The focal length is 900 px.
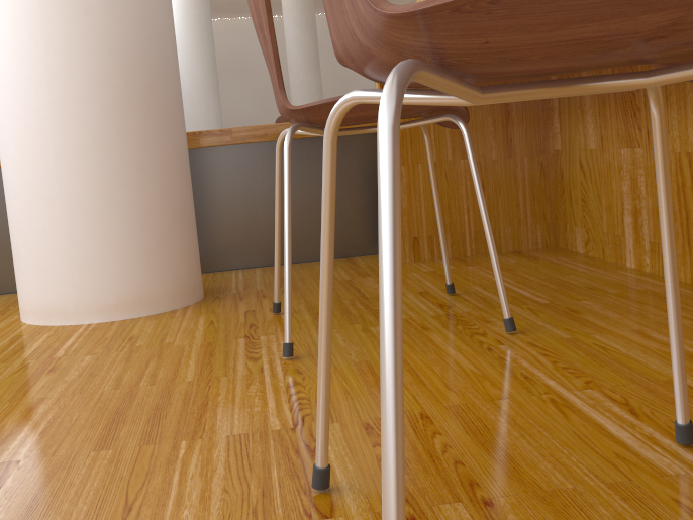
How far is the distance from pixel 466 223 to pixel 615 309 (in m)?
0.88

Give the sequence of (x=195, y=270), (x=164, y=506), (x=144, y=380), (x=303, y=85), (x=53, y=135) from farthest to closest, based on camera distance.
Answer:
(x=303, y=85) > (x=195, y=270) > (x=53, y=135) > (x=144, y=380) > (x=164, y=506)

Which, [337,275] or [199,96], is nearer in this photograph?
[337,275]

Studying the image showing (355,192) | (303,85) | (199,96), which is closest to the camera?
(355,192)

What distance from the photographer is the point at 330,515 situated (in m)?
0.80

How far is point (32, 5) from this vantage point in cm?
183

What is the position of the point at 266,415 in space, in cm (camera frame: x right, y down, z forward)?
(-10, 19, 112)

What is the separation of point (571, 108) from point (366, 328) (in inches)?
38.3

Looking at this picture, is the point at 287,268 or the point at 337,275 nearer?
the point at 287,268

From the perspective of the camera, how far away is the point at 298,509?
0.82 meters

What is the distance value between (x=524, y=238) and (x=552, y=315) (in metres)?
0.90

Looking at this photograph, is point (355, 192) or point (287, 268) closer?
point (287, 268)

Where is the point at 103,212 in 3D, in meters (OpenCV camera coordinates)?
(-0.52, -0.10, 1.89)

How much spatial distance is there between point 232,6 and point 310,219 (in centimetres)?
1025

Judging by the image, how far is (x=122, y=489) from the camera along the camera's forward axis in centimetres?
91

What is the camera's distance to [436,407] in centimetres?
110

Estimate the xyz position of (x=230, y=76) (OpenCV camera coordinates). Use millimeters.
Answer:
(-1718, -2731, 13173)

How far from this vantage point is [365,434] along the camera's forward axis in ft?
3.34

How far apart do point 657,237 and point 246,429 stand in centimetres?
112

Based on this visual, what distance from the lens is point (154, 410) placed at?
119 centimetres

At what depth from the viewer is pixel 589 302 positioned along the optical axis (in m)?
1.66

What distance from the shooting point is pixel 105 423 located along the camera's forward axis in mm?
1150

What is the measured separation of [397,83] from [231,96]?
13058 millimetres
